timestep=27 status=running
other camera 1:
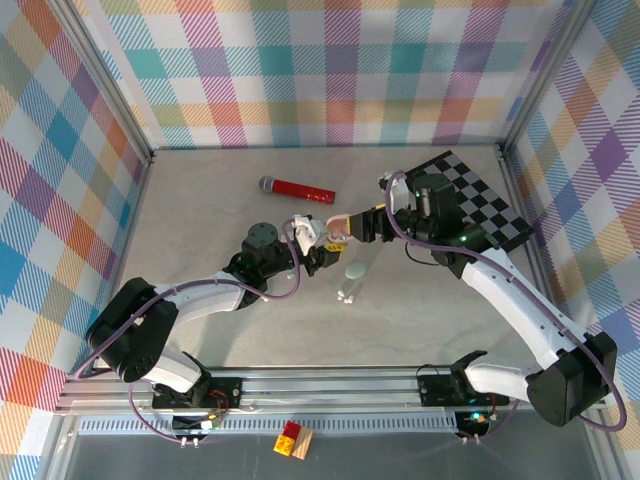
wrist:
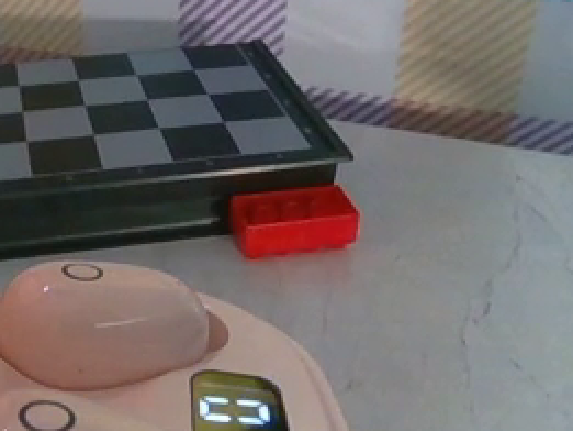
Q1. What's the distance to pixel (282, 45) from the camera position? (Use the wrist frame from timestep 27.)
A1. Around 0.694m.

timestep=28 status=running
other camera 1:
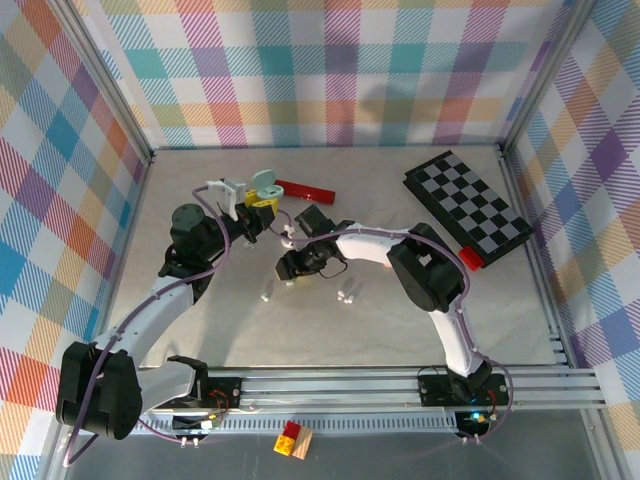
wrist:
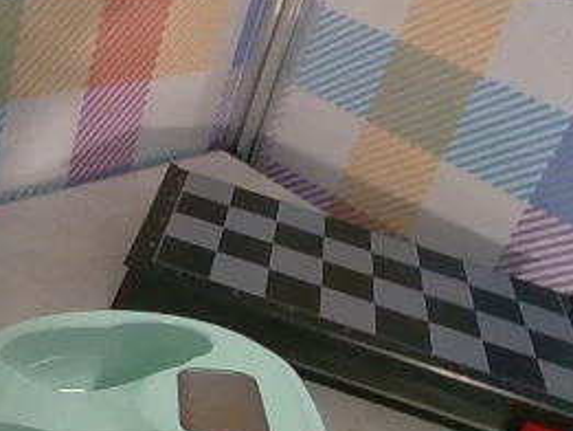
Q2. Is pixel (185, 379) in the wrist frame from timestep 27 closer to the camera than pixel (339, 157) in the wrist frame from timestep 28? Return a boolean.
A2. True

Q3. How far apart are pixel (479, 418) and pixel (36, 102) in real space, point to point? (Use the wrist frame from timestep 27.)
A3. Around 0.319m.

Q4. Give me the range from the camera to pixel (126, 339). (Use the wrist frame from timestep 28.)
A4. Around 0.102m.

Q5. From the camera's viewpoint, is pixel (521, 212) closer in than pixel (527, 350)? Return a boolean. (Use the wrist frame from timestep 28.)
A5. False

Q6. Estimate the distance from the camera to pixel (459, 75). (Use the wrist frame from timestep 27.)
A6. Around 0.677m.

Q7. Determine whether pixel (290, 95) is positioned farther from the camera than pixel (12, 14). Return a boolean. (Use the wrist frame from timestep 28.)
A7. True

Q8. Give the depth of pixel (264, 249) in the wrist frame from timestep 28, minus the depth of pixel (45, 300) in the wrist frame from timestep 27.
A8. 0.590m.

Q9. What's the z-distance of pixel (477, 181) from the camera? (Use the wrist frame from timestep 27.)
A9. Around 0.570m.

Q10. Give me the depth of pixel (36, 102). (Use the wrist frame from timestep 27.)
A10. Around 0.532m.

